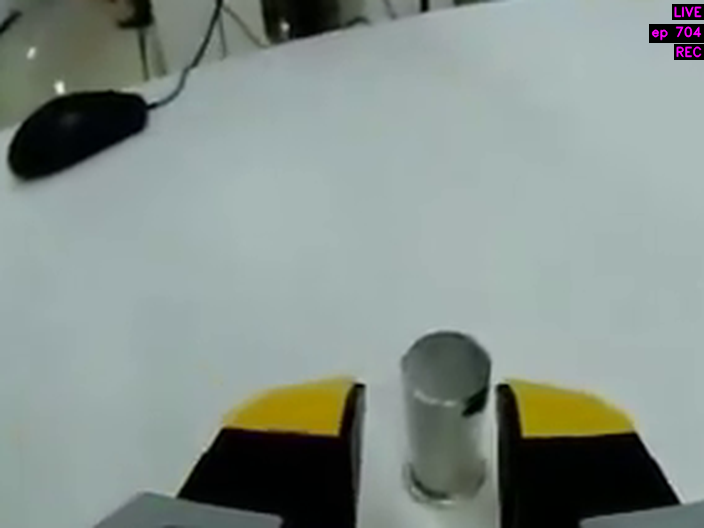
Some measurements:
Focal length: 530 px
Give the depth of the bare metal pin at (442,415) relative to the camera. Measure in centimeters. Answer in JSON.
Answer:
{"estimate_cm": 10.9}
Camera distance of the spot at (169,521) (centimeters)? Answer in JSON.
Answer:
{"estimate_cm": 6.5}
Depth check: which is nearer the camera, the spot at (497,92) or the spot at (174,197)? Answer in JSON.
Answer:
{"estimate": "spot at (174,197)"}
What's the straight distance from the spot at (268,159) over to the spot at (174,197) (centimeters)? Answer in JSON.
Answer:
{"estimate_cm": 6.0}
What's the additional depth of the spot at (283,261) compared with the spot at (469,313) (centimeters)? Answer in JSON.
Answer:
{"estimate_cm": 3.3}
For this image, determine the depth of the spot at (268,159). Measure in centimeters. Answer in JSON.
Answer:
{"estimate_cm": 29.8}
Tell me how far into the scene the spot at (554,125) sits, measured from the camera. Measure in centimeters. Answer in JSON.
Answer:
{"estimate_cm": 29.4}
